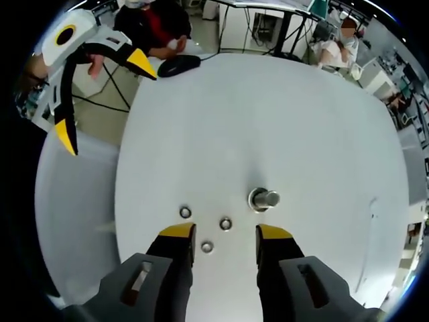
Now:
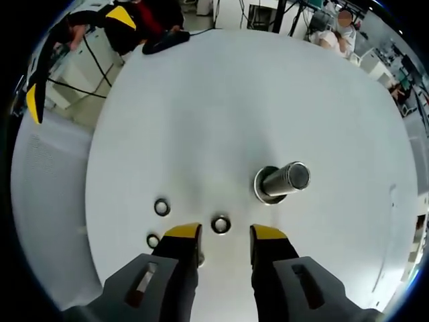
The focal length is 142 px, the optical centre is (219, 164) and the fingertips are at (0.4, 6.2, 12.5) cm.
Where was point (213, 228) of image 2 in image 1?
[220, 226]
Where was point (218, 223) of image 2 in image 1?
[224, 223]
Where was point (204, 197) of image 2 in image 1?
[213, 204]
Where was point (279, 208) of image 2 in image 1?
[265, 216]
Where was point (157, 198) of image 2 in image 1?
[181, 206]
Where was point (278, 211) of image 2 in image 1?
[264, 218]
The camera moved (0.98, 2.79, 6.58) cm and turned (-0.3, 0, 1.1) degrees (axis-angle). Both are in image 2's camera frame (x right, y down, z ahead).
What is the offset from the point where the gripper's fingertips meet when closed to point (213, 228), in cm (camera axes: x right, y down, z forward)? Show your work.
Same point in image 1: (220, 226)
Lens distortion: small
Corrected for the turn = (220, 226) rotated by (0.3, 0, -1.1) degrees = (221, 225)
Disparity in x = 221 − 213 = 8 px, too small to triangulate
Estimated depth ≈ 13.2 cm
Right of the camera ≈ -0.6 cm
Down from the camera ≈ 6.4 cm
From the fingertips = (right, down, depth) − fingertips = (-0.6, 6.4, 13.2) − (0.4, 6.2, 12.5) = (-1.0, 0.2, 0.7) cm
Between the fingers? maybe
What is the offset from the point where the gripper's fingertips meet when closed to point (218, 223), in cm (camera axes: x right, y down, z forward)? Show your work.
Same point in image 1: (224, 223)
Lens distortion: small
Corrected for the turn = (224, 223) rotated by (0.3, 0, -1.1) degrees = (225, 222)
Disparity in x = 225 − 218 = 7 px, too small to triangulate
Estimated depth ≈ 13.3 cm
Right of the camera ≈ -0.2 cm
Down from the camera ≈ 5.9 cm
From the fingertips = (right, down, depth) − fingertips = (-0.2, 5.9, 13.3) − (0.4, 6.2, 12.5) = (-0.6, -0.3, 0.8) cm
Between the fingers? maybe
